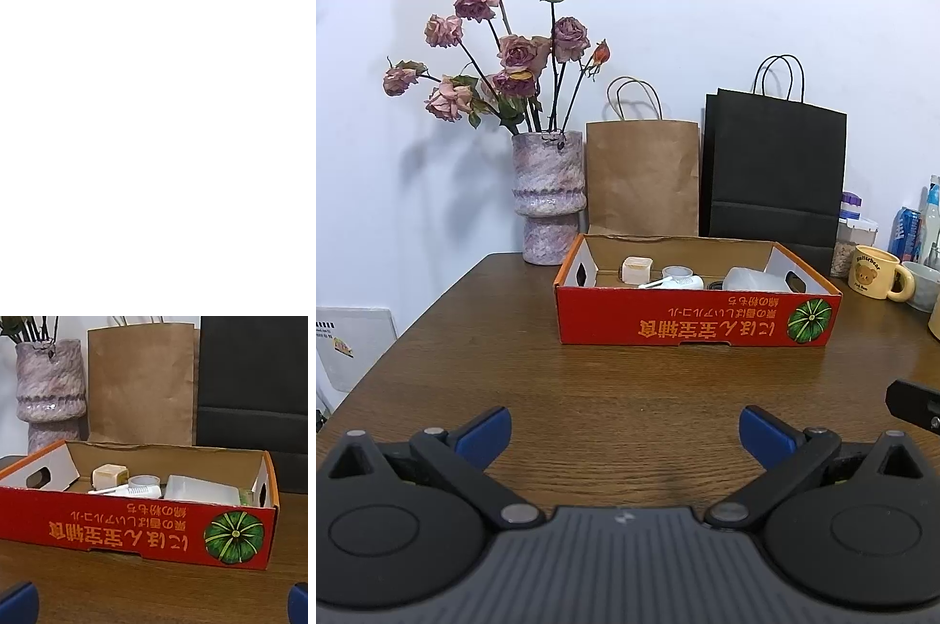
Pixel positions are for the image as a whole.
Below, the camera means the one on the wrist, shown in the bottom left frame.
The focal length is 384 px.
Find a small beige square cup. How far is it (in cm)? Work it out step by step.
Location: (110, 476)
Edge pixels: (91, 478), (129, 475)
Apparent size = √((129 - 91)² + (478 - 475)²) = 38 px
Physical size ≈ 5.8 cm
Depth = focal length · physical size / apparent size = 384 · 5.8 / 38 = 58.6 cm
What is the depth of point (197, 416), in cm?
59.7
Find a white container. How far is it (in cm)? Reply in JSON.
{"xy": [200, 490], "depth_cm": 42.7}
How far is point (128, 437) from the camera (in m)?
0.678
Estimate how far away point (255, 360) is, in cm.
54.9
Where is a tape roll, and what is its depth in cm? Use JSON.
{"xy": [145, 481], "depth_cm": 57.1}
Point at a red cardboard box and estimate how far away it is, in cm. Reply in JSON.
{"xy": [133, 530], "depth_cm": 38.7}
